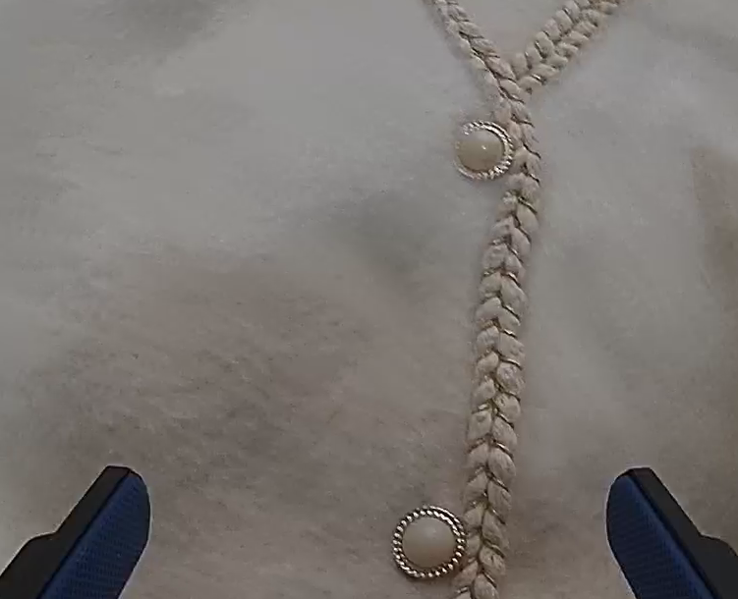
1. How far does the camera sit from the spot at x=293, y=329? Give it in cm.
Looks like 14.7 cm.
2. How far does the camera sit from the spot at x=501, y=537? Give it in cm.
Looks like 14.1 cm.
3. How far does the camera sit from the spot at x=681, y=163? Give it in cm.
Looks like 18.0 cm.
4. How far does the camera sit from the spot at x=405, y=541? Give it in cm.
Looks like 13.7 cm.
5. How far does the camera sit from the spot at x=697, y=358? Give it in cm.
Looks like 16.3 cm.
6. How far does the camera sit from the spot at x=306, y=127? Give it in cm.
Looks like 16.2 cm.
